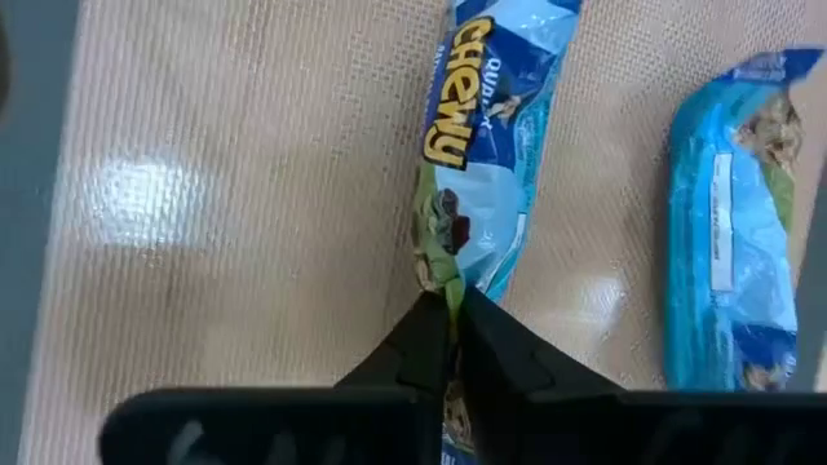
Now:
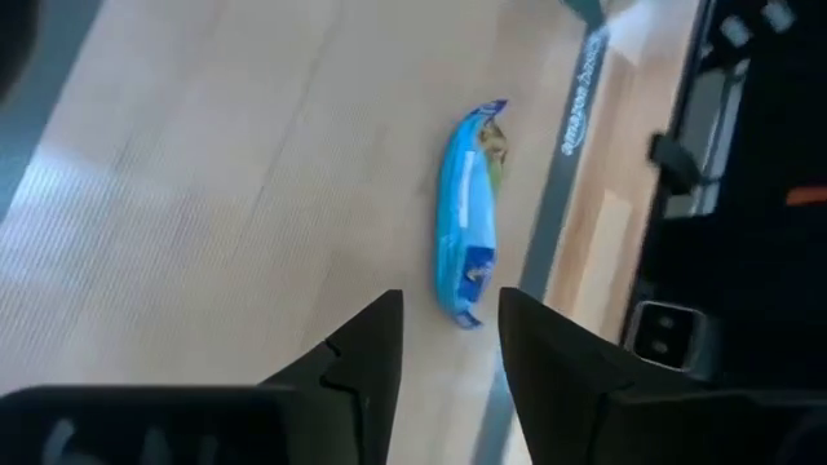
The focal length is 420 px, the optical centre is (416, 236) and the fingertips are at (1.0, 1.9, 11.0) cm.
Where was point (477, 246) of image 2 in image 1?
[756, 323]
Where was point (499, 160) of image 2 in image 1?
[788, 163]
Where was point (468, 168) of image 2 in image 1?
[723, 184]
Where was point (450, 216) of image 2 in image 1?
[691, 269]
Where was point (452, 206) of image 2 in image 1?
[696, 251]
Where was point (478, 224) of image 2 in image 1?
[759, 286]
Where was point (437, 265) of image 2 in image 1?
[674, 358]
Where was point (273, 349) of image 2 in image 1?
out of view
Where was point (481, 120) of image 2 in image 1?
[756, 98]
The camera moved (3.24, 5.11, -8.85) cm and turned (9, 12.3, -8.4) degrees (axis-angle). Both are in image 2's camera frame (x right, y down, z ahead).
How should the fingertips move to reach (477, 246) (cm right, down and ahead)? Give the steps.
Match in image 1: (756, 323)
Lens distortion: small
With the camera's turn undone = (756, 323) rotated by (-9, -12.3, 8.4) degrees = (621, 418)
Shift in y = 418 - 246 = 172 px
Pixels from centre = 418 - 236 = 182 px
Depth = (focal length * move down - pixels from centre * move ahead) / shift = (420 * 5.11 - 182 * (-8.85)) / 172 = (2146.2 - (-1610.7)) / 172 = 3756.9 / 172 = 21.8 cm
Right of the camera = (x - centre x) * depth / focal length = (477 - 416) * 21.8 / 420 = 3.2 cm
Down from the camera = (y - centre y) * depth / focal length = (246 - 236) * 21.8 / 420 = 0.5 cm
From the fingertips = (right, down, depth) - fingertips = (3.2, 0.5, 21.8) - (1.0, 1.9, 11.0) = (2.2, -1.4, 10.8) cm
Between the fingers? no
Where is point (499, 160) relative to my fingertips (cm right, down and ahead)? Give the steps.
Match in image 1: (788, 163)
Lens distortion: small
With the camera's turn undone = (788, 163) rotated by (-9, -12.3, 8.4) degrees = (651, 276)
Shift in x = 651 - 499 = 152 px
Pixels from centre = 651 - 416 = 235 px
Depth = (focal length * move right - pixels from centre * move ahead) / shift = (420 * 3.24 - 235 * (-8.85)) / 152 = (1360.8 - (-2079.75)) / 152 = 3440.55 / 152 = 22.6 cm
Right of the camera = (x - centre x) * depth / focal length = (499 - 416) * 22.6 / 420 = 4.5 cm
Down from the camera = (y - centre y) * depth / focal length = (160 - 236) * 22.6 / 420 = -4.1 cm
From the fingertips = (right, down, depth) - fingertips = (4.5, -4.1, 22.6) - (1.0, 1.9, 11.0) = (3.5, -6.0, 11.6) cm
Between the fingers? no
